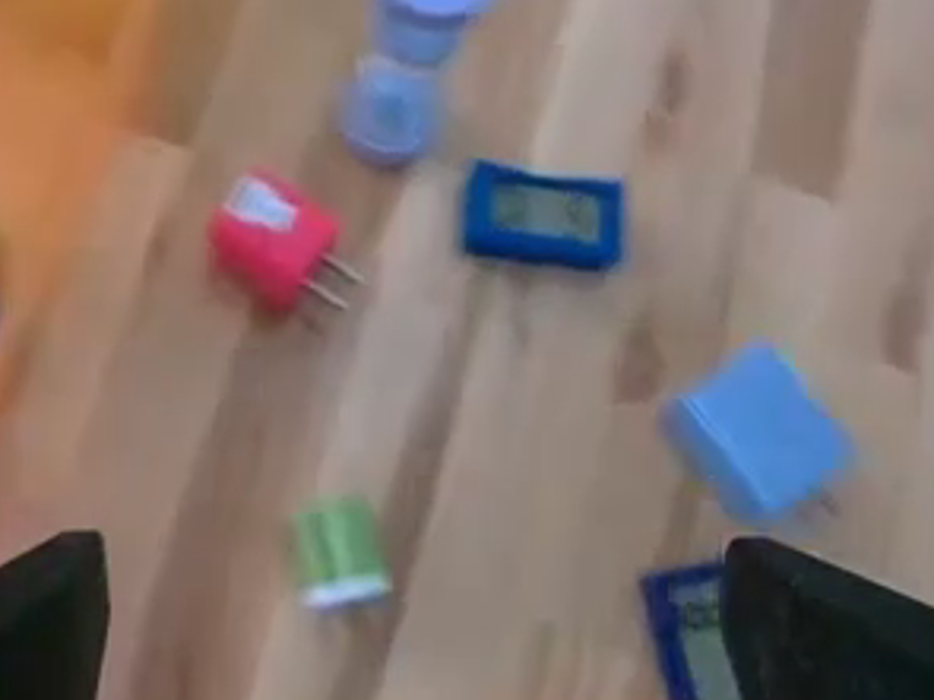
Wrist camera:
Operator: If the image were flipped only top to bottom, which side of the lavender block at [758, 435] would the blue rectangle be on, left or right?
A. left
B. right
Robot: A
Operator: Which piece, right or left, would the blue rectangle land in if the picture were sliced top to bottom at a point between the lavender block at [758, 435] and the blue rectangle?
A. left
B. right
Robot: A
